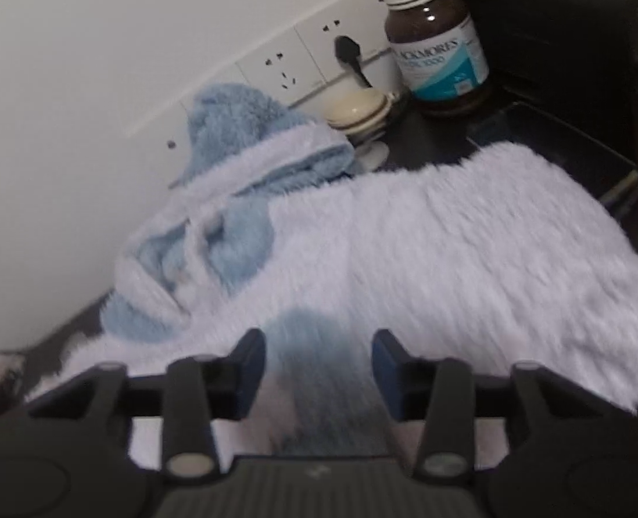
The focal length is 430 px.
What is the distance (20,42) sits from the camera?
0.387 metres

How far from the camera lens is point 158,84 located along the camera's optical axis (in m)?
0.479

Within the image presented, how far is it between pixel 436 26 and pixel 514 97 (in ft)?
0.399

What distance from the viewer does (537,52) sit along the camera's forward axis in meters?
0.364

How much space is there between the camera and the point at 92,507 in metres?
0.044

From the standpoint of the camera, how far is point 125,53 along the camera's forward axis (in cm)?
44.3

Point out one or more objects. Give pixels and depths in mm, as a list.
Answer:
- sockets (296,62): 508 mm
- black box (591,11): 268 mm
- brown bottle (436,46): 395 mm
- light-blue hood (237,121): 459 mm
- cream lidded pot (358,110): 508 mm

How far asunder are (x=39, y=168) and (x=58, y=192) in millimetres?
45

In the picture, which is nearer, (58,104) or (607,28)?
(607,28)

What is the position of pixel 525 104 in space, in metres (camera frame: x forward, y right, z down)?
(0.388, 0.213, -0.157)

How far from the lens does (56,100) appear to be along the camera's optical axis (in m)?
0.448

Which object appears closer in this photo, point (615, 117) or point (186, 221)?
point (615, 117)

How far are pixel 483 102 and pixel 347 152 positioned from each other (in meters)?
0.169

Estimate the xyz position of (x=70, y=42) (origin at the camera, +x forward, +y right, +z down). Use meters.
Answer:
(0.412, -0.303, -0.259)

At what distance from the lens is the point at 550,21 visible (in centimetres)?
32.0

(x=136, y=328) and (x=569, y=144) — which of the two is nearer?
(x=569, y=144)

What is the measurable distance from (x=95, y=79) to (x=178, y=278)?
0.273 metres

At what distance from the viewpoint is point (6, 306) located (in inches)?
22.97
